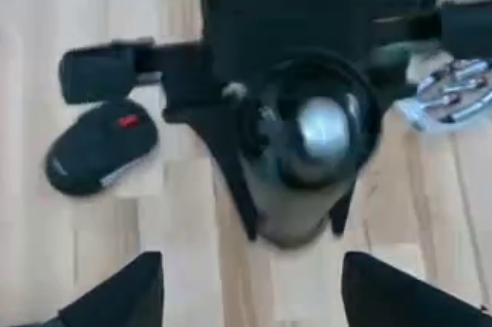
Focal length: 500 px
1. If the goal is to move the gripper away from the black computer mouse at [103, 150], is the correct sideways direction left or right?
right
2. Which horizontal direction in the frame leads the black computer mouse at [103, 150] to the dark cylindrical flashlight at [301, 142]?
right
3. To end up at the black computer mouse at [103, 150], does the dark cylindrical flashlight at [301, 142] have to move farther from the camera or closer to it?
farther
